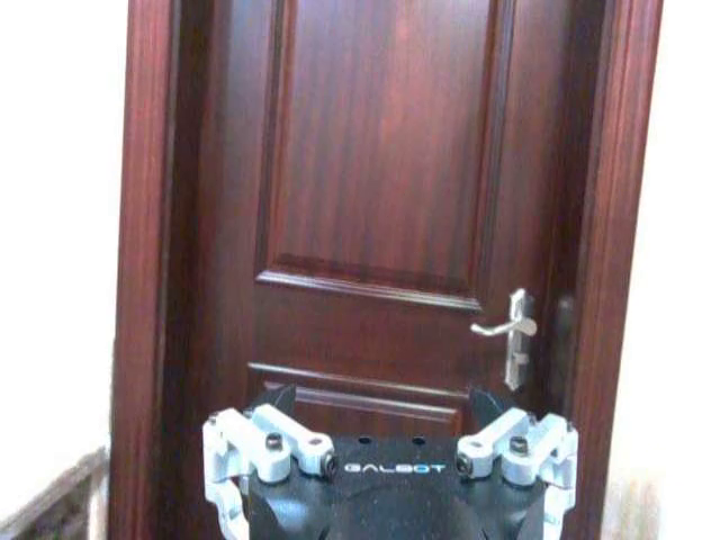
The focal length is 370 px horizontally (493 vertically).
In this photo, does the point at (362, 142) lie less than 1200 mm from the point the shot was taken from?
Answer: Yes.
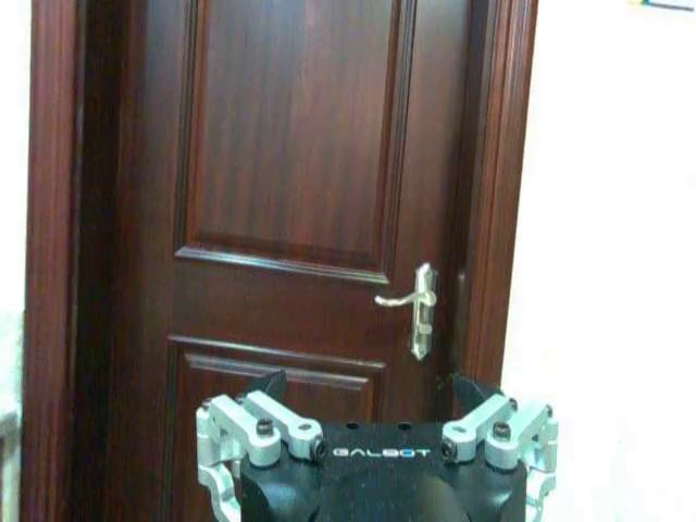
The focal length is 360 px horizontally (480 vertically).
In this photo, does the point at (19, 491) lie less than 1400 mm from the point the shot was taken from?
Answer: Yes.
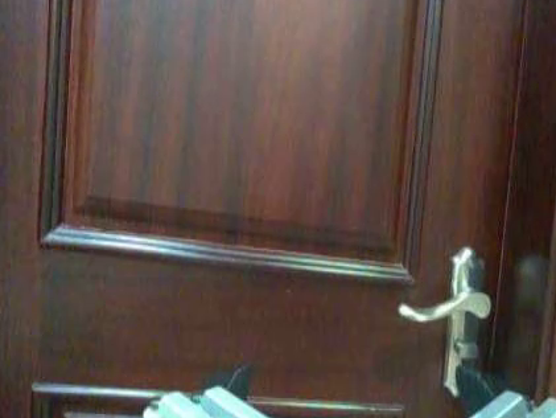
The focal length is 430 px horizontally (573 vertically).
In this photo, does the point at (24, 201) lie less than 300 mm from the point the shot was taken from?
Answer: No.
